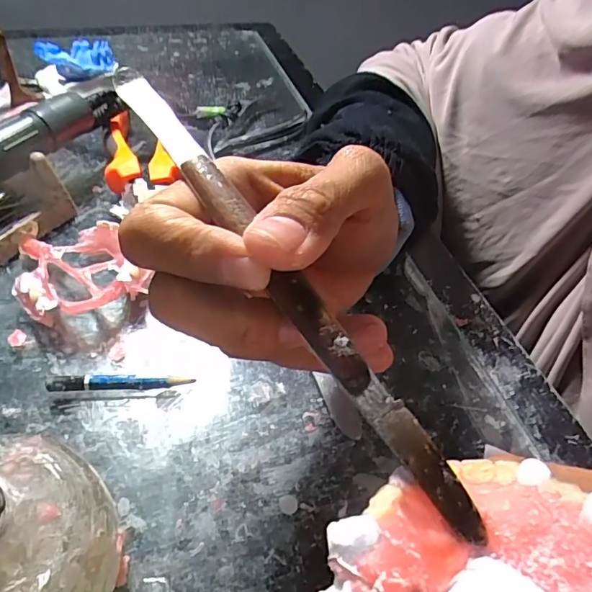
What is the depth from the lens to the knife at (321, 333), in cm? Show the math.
Opposite edges: (119, 70), (485, 541)
Physical size parallel to the image plane ≈ 16.4 cm
Size in the image = √((485 - 119)² + (541 - 70)²) = 596 px
Focal length ≈ 500 px
Distance from the camera = focal length · physical size / size in the image = 500 · 16.4 / 596 = 13.8 cm
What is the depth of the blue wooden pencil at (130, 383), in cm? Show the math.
Opposite edges: (45, 383), (195, 381)
Physical size parallel to the image plane ≈ 7.2 cm
Size in the image = √((195 - 45)² + (383 - 381)²) = 150 px
Distance from the camera = focal length · physical size / size in the image = 500 · 7.2 / 150 = 24.0 cm
